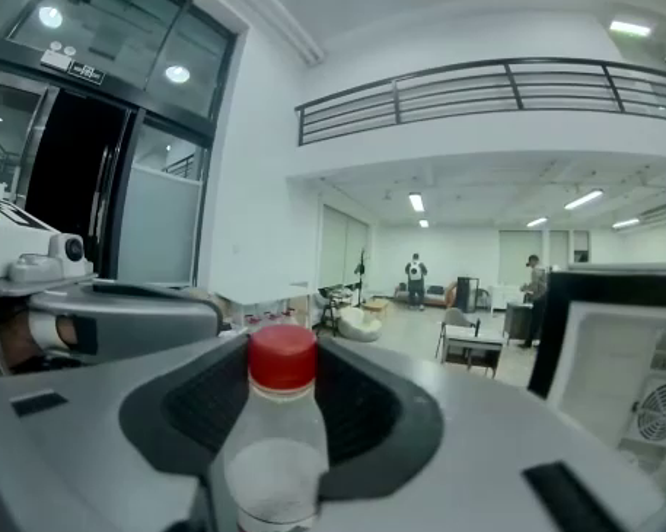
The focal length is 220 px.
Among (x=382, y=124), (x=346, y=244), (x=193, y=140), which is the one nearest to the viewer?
(x=193, y=140)

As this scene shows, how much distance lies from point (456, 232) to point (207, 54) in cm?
691.6

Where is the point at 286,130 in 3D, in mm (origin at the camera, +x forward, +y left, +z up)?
(2957, 668, 2117)

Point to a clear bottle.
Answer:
(279, 474)

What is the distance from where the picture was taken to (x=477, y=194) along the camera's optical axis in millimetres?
3626

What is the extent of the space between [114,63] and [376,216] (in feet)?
20.621

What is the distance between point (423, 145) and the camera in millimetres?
2263

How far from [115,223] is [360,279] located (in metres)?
5.239

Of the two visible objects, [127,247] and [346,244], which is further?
[346,244]

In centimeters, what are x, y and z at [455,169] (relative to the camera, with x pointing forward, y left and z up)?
(279.2, -176.6, 126.7)

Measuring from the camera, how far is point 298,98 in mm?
3095

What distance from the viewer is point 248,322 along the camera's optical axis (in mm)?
2188

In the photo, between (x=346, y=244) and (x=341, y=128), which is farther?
(x=346, y=244)

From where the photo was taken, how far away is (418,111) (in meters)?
2.394

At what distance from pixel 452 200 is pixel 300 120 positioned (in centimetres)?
330.9

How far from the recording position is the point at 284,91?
9.137 feet

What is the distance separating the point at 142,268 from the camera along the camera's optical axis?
68.84 inches

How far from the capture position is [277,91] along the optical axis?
2645mm
